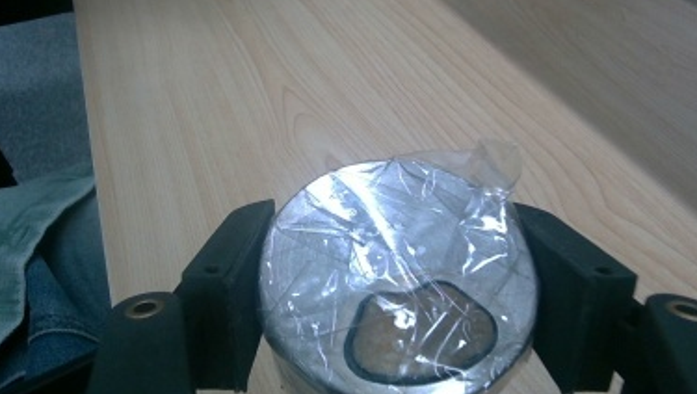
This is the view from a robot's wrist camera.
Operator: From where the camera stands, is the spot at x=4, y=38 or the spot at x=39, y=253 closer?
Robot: spot at x=39, y=253
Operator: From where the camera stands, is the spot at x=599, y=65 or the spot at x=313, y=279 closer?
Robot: spot at x=313, y=279
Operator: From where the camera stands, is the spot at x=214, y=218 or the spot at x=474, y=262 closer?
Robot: spot at x=474, y=262
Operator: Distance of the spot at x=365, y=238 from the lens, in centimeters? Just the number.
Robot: 8.9
